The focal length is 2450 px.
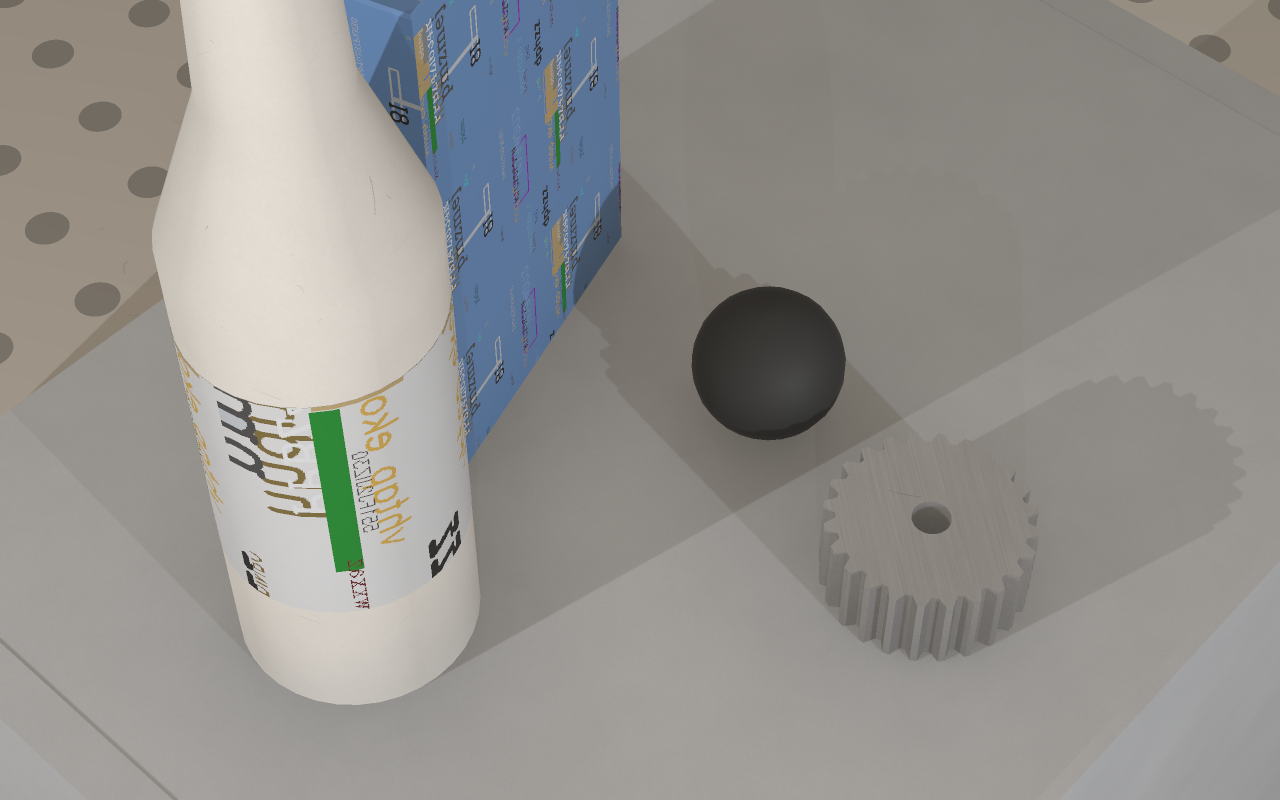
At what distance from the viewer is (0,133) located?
3.661 feet

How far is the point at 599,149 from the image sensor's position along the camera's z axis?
646mm

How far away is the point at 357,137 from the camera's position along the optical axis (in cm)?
47.3

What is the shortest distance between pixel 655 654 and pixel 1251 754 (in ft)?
0.762

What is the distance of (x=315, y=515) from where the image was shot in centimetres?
53.3

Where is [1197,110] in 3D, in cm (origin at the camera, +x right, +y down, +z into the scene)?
(16.4, -8.5, 72.0)

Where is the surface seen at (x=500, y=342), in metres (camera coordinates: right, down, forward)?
(-0.036, -0.015, 0.629)

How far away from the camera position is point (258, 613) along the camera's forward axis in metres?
0.576

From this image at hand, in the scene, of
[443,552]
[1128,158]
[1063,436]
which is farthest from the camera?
[1128,158]

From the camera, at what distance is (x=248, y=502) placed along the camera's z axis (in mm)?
537

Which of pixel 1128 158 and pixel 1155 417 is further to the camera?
pixel 1128 158

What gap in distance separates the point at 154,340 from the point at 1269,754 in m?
0.366

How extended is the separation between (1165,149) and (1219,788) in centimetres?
19.1

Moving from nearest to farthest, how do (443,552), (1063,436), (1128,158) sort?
(443,552) → (1063,436) → (1128,158)

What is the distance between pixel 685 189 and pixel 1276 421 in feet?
0.580

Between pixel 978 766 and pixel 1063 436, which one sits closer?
pixel 978 766

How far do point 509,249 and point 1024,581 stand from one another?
151mm

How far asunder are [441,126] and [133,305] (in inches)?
21.03

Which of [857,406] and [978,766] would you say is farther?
[857,406]

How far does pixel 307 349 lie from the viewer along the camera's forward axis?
19.29 inches

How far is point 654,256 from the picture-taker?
0.685 meters

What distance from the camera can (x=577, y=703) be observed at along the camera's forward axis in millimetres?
594

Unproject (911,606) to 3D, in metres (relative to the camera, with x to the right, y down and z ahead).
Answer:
(0.065, 0.049, 0.588)
